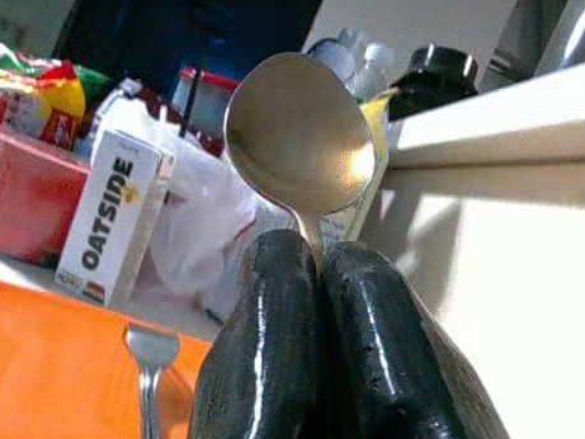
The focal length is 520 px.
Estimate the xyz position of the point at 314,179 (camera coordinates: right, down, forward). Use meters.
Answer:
(0.005, -0.010, 0.131)

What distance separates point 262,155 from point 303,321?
71 mm

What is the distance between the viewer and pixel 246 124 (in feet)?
0.436

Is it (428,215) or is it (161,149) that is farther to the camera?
(428,215)

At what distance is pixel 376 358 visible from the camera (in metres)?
0.062

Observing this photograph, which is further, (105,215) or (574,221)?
(105,215)

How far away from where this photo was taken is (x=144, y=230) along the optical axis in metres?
0.356

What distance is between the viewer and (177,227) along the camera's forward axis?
377mm

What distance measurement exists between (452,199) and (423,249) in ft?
0.157

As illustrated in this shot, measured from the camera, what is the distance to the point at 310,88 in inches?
5.47

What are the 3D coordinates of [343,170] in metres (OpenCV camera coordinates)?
(0.013, -0.012, 0.133)

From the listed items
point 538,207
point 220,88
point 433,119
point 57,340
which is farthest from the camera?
point 220,88

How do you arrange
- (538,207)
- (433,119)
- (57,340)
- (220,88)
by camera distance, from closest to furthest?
(57,340) < (538,207) < (433,119) < (220,88)

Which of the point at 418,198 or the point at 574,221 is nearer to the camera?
the point at 574,221

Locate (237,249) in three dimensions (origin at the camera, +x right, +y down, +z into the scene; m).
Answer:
(-0.043, 0.024, 0.408)

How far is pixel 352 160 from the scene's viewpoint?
13.4 centimetres

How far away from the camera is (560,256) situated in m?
0.277

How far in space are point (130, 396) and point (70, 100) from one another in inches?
14.09

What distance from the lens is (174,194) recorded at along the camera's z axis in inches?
14.65

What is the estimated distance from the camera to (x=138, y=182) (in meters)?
0.341

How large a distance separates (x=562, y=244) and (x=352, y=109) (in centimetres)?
19.3

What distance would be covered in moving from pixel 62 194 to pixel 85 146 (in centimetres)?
14.3

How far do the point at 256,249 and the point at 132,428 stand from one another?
146 mm
